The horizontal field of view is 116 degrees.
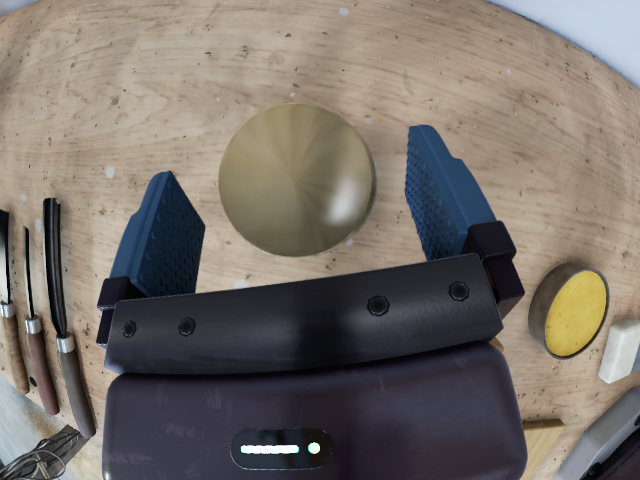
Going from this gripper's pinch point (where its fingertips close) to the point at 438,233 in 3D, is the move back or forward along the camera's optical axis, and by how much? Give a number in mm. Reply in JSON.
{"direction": "back", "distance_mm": 33}

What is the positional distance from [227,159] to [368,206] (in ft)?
0.198

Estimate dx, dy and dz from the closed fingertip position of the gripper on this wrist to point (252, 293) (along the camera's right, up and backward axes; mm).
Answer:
(-4, -37, 59)

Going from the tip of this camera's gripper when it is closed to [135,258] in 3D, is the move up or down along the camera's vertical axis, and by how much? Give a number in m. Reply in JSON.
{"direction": "down", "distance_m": 0.031}

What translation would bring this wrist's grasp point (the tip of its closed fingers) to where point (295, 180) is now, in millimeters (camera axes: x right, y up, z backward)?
(1, -2, 6)

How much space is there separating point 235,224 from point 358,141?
0.060 meters

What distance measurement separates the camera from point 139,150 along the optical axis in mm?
248

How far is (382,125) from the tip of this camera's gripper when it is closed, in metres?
0.141

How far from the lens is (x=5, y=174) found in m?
0.260

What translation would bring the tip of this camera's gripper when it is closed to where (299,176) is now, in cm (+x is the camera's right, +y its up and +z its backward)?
(0.3, 0.0, 0.7)

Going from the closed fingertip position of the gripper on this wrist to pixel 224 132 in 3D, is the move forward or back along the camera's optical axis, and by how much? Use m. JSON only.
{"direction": "forward", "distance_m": 0.115}

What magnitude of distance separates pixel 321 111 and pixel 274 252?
6.0cm

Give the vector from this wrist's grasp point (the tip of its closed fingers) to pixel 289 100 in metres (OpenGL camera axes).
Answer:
(-0.014, 0.088, -0.108)

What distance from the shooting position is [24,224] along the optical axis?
10.53 inches

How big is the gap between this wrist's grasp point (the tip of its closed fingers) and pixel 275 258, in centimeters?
13.7

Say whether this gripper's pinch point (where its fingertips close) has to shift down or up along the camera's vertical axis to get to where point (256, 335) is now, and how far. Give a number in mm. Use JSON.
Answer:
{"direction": "down", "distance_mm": 45}

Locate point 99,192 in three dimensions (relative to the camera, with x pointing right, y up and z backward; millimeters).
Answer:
(-218, 47, -256)

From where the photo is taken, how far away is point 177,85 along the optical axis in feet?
0.781

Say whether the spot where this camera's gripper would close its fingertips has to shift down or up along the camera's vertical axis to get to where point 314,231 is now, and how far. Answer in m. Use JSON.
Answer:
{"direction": "down", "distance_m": 0.022}

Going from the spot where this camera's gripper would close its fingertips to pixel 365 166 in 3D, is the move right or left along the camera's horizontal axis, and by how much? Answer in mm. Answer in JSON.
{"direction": "right", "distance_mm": 29}
